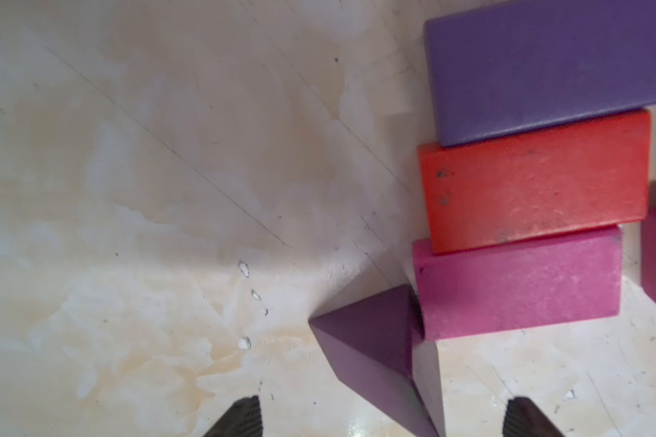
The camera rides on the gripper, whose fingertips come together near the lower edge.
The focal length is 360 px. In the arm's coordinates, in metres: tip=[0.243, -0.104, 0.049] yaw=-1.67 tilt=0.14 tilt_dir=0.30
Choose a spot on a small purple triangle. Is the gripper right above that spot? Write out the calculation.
Small purple triangle: at (378, 352)
Spot straight below the gripper: (378, 386)
Gap right in the image ≈ 0.000 m
Gap up in the image ≈ 0.010 m
Image right, in the arm's axes = (cos(yaw), sin(yaw)) = (cos(-1.67), sin(-1.67)) = (-0.099, -0.995)
Image up, in the arm's axes = (-sin(yaw), cos(yaw)) = (0.995, -0.099)
Move = gap right · image right + gap up · image up = 0.000 · (-0.099, -0.995) + 0.010 · (0.995, -0.099) = (0.010, -0.001) m
Goal = tip + move = (0.243, -0.104) + (0.010, -0.001) = (0.253, -0.105) m
Distance to move = √(0.010² + (-0.001)²) = 0.010 m
Lined up (within 0.02 m)? 0.010 < 0.02, so yes
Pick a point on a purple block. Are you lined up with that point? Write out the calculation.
Purple block: at (570, 54)
Spot straight below the gripper: (378, 386)
Gap right in the image ≈ 0.047 m
Gap up in the image ≈ 0.085 m
Image right, in the arm's axes = (cos(yaw), sin(yaw)) = (cos(-1.67), sin(-1.67)) = (-0.099, -0.995)
Image up, in the arm's axes = (-sin(yaw), cos(yaw)) = (0.995, -0.099)
Move = gap right · image right + gap up · image up = 0.047 · (-0.099, -0.995) + 0.085 · (0.995, -0.099) = (0.080, -0.055) m
Goal = tip + move = (0.243, -0.104) + (0.080, -0.055) = (0.323, -0.159) m
Distance to move = √(0.080² + (-0.055)²) = 0.097 m
Lined up (within 0.02 m)? 0.097 ≥ 0.02, so no
